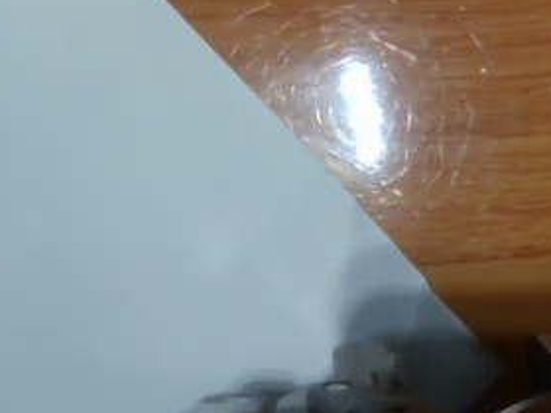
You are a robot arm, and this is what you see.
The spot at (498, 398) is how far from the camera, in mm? 221
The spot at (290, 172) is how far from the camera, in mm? 228
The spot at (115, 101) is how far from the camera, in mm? 233
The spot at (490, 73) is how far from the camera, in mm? 224
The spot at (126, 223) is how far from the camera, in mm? 232
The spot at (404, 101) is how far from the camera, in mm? 226
